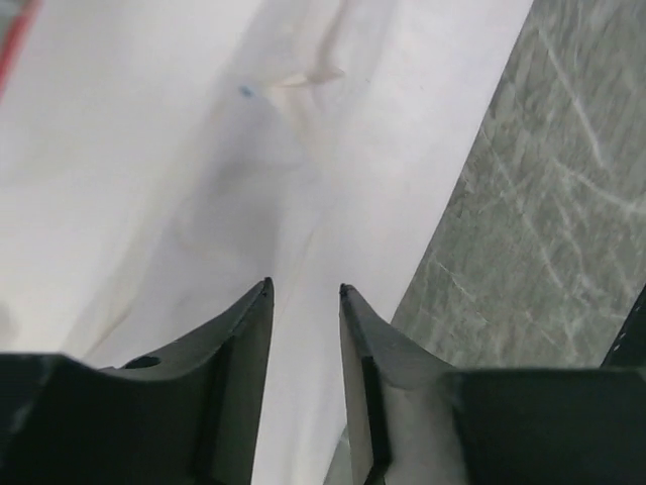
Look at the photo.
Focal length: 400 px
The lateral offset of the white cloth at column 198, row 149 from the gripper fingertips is 63 millimeters left.
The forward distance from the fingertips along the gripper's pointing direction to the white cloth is 97 millimeters.
